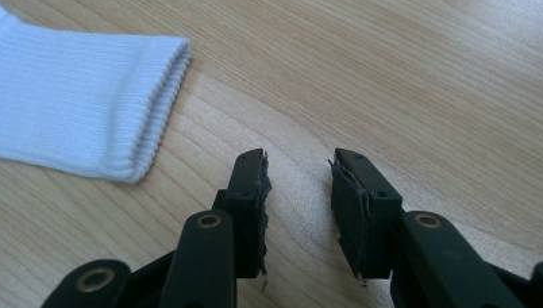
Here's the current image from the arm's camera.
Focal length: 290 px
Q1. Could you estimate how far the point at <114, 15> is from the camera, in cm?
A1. Around 15.8 centimeters

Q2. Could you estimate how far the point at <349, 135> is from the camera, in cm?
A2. Around 12.1 centimeters

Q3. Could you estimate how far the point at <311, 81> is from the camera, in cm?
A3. Around 13.2 centimeters

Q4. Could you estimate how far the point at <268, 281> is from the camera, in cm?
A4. Around 10.4 centimeters

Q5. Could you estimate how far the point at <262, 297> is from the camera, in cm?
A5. Around 10.2 centimeters

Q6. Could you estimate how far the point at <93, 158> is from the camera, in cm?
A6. Around 12.2 centimeters

